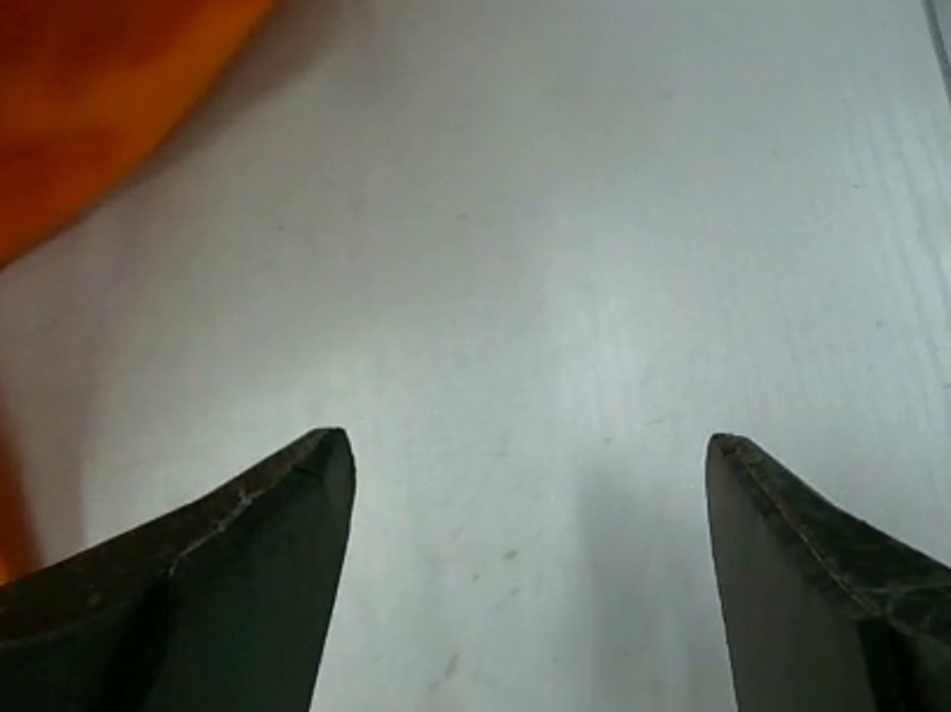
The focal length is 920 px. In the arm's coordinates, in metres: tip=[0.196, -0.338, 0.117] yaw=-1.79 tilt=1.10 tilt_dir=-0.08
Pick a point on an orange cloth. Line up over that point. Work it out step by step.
Orange cloth: at (5, 85)
Spot straight below the gripper: (637, 486)
Offset right in the picture ≈ -0.197 m
Offset up in the picture ≈ 0.126 m
Picture right, in the arm's axes = (cos(yaw), sin(yaw)) = (cos(-1.79), sin(-1.79)) = (-0.217, -0.976)
Picture up, in the arm's axes = (-sin(yaw), cos(yaw)) = (0.976, -0.217)
Move = offset right × picture right + offset up × picture up = -0.197 × (-0.217, -0.976) + 0.126 × (0.976, -0.217) = (0.166, 0.165) m
Target = tip + move = (0.196, -0.338) + (0.166, 0.165) = (0.362, -0.173) m
Length of the move = √(0.166² + 0.165²) = 0.234 m
Lined up before moving (within 0.02 m)? 0.234 ≥ 0.02, so no
